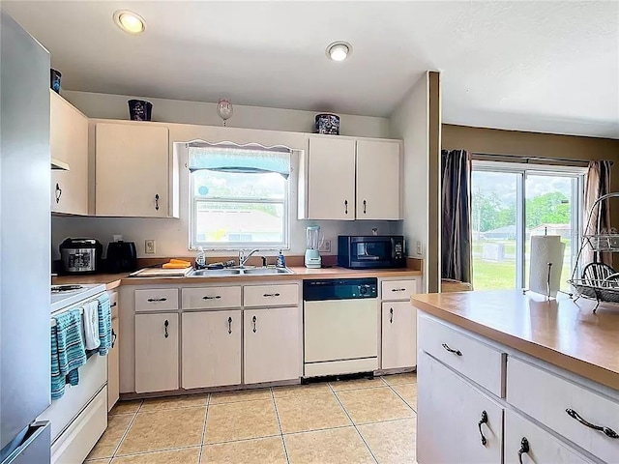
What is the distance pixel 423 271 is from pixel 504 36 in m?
1.78

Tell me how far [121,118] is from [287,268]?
6.20 ft

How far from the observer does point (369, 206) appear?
307cm

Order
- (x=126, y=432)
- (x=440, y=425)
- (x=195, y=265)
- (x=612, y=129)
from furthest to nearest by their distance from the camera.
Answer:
1. (x=612, y=129)
2. (x=195, y=265)
3. (x=126, y=432)
4. (x=440, y=425)

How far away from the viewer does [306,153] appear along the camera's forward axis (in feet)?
9.71

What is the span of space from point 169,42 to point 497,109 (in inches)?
117

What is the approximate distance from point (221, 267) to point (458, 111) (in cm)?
270

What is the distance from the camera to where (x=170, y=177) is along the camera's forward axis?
272 cm

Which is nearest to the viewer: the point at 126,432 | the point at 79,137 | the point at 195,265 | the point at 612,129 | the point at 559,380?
the point at 559,380

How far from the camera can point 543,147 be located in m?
3.88

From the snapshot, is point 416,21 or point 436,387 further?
point 416,21

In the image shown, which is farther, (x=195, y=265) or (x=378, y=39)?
(x=195, y=265)

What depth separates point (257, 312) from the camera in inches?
100

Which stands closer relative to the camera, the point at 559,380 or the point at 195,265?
the point at 559,380

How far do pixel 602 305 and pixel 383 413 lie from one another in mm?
1438

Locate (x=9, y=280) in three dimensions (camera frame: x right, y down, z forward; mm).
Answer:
(-789, 128, 901)

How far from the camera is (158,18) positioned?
7.09 ft

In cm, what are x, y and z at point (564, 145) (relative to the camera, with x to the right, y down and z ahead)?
(294, -100, 396)

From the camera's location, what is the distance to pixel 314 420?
85.4 inches

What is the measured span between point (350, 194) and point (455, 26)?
1.42 m

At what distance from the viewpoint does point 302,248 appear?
128 inches

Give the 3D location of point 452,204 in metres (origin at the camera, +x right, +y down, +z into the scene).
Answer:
(1.45, -0.28, 3.47)

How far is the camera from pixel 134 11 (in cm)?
211
